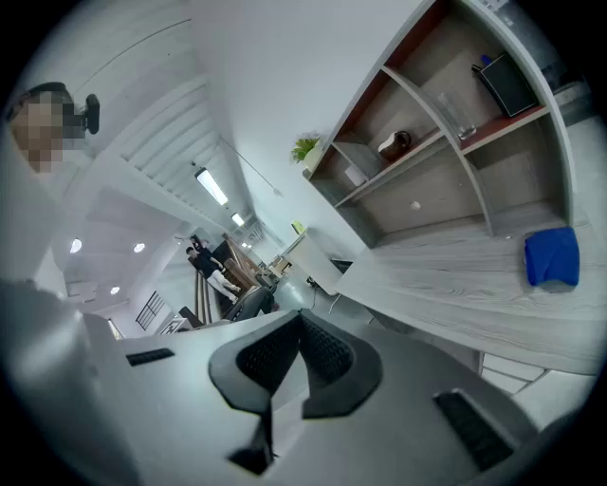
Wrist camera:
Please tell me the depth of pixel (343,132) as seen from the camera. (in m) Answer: About 0.45 m
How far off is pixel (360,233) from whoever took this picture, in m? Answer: About 0.80 m
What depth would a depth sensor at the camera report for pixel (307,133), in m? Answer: About 0.60 m
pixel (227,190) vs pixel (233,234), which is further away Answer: Pixel (233,234)
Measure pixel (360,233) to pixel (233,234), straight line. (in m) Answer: About 4.38 m
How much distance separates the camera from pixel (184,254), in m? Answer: About 3.55 m
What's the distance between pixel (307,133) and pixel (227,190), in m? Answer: About 2.93 m
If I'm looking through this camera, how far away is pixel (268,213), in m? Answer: About 2.91 m
